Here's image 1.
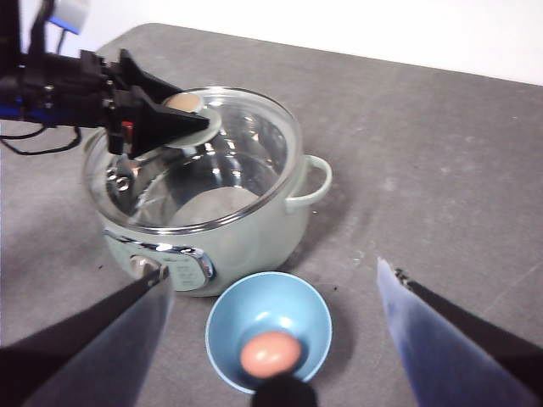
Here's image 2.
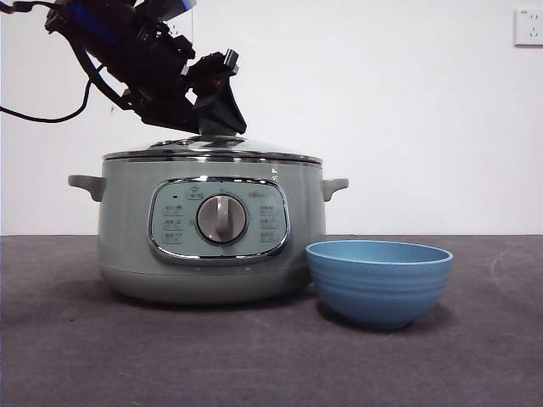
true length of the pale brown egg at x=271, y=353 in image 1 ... 6.0 cm.
